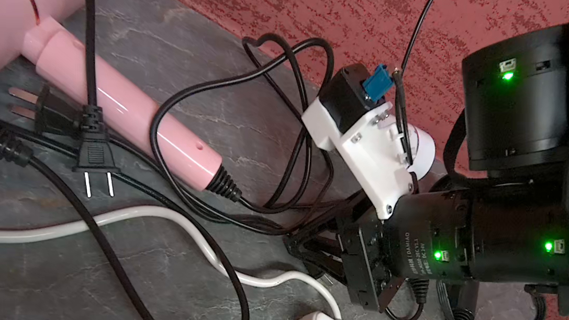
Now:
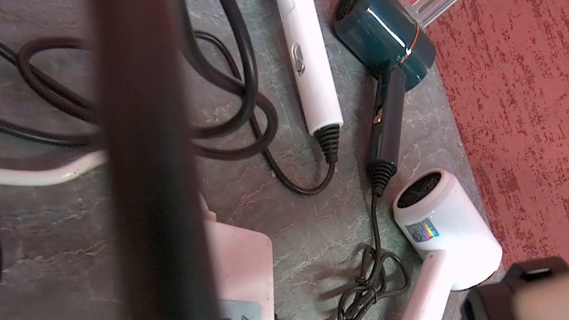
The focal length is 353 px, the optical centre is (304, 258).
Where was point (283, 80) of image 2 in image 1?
hidden
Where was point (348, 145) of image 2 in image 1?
[434, 292]
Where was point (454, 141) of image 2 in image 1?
[526, 304]
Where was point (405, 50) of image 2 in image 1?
hidden
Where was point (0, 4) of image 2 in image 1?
[245, 182]
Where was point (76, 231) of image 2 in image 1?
[259, 317]
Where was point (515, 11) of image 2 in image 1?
out of view
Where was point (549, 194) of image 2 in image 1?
out of view
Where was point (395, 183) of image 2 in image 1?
out of view
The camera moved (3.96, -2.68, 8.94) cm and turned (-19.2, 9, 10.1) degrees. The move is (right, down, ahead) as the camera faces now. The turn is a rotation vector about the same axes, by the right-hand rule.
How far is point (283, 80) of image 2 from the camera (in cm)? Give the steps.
In image 1: hidden, so can't triangulate
Depth by eye ≈ 32.9 cm
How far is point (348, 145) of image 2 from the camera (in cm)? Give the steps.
In image 1: (434, 292)
Lens distortion: small, but non-square pixels can throw off triangulation
Depth by eye ≈ 37.3 cm
